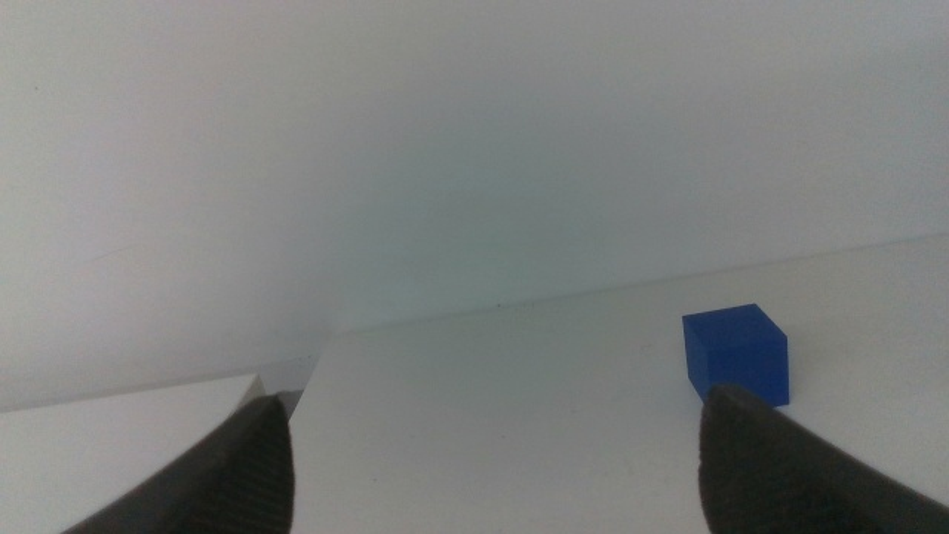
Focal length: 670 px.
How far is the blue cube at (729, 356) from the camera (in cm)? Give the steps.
Real size ≈ 6.6 cm
Opposite edges: (687, 359), (788, 354)
Apparent size = √((788 - 687)² + (359 - 354)²) = 101 px
Depth = focal length × real size / apparent size = 670 × 6.6 / 101 = 43.8 cm
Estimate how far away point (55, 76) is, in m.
0.599
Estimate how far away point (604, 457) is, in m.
0.429
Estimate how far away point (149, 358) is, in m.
0.706
